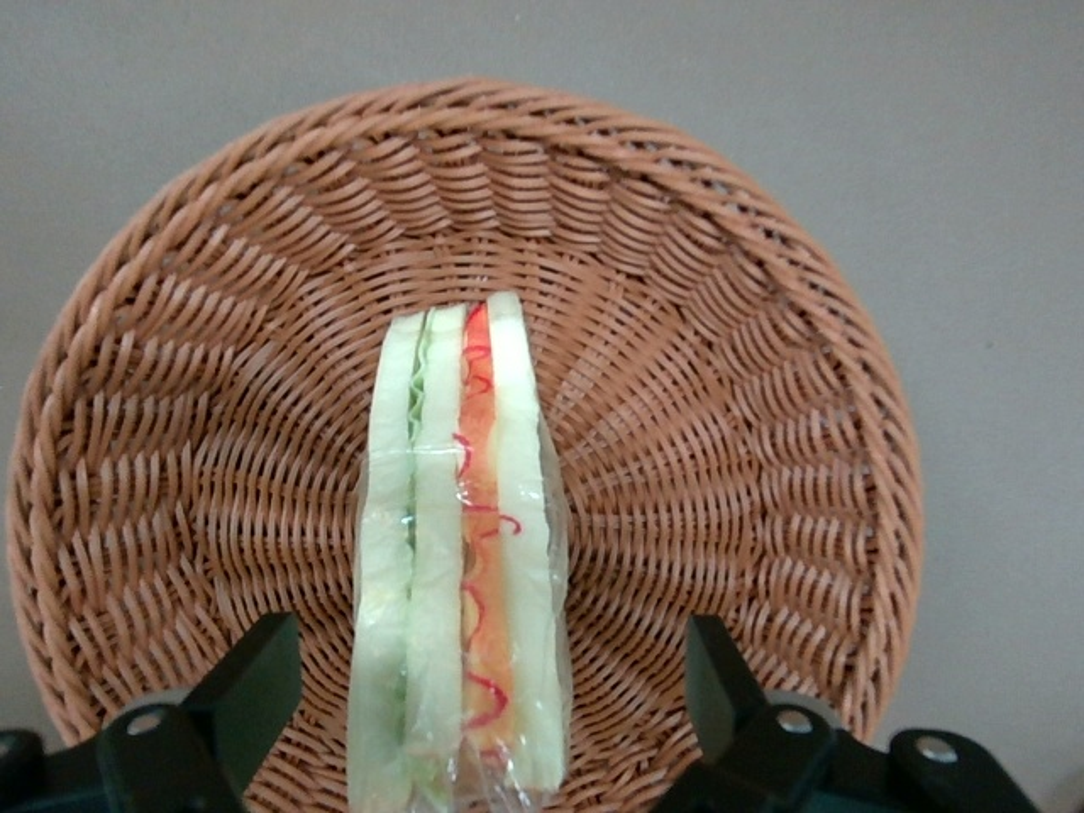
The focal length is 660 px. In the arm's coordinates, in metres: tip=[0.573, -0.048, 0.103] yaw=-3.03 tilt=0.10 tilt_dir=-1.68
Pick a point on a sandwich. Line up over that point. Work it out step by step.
Sandwich: pixel (461, 559)
Where the gripper would land: (497, 625)
Gap right in the picture ≈ -0.008 m
Gap up in the picture ≈ 0.019 m
Picture right, in the arm's axes = (cos(yaw), sin(yaw)) = (cos(-3.03), sin(-3.03)) = (-0.994, -0.111)
Picture up, in the arm's axes = (-sin(yaw), cos(yaw)) = (0.111, -0.994)
Move = gap right · picture right + gap up · picture up = -0.008 · (-0.994, -0.111) + 0.019 · (0.111, -0.994) = (0.010, -0.018) m
New position = tip + move = (0.573, -0.048) + (0.010, -0.018) = (0.583, -0.066) m
Distance to move = √(0.010² + (-0.018)²) = 0.021 m
Lined up before the move (within 0.02 m)? 0.021 ≥ 0.02, so no
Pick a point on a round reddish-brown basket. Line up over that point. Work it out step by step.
Round reddish-brown basket: pixel (744, 425)
Where the gripper would land: (497, 625)
Gap right in the picture ≈ 0.089 m
Gap up in the picture ≈ 0.042 m
Picture right, in the arm's axes = (cos(yaw), sin(yaw)) = (cos(-3.03), sin(-3.03)) = (-0.994, -0.111)
Picture up, in the arm's axes = (-sin(yaw), cos(yaw)) = (0.111, -0.994)
Move = gap right · picture right + gap up · picture up = 0.089 · (-0.994, -0.111) + 0.042 · (0.111, -0.994) = (-0.084, -0.052) m
New position = tip + move = (0.573, -0.048) + (-0.084, -0.052) = (0.489, -0.100) m
Distance to move = √((-0.084)² + (-0.052)²) = 0.099 m
Lined up before the move (within 0.02 m)? 0.099 ≥ 0.02, so no
